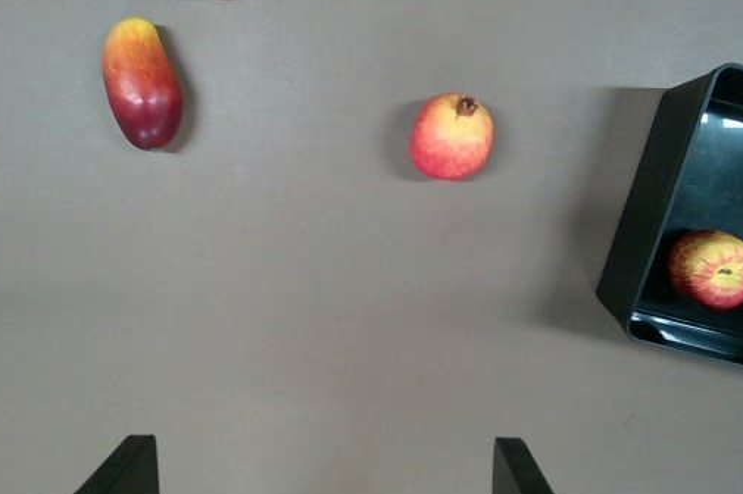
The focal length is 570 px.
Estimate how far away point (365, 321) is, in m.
0.609
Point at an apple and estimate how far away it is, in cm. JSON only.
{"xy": [712, 269], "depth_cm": 51.5}
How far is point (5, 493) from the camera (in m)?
0.666
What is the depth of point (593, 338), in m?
0.603
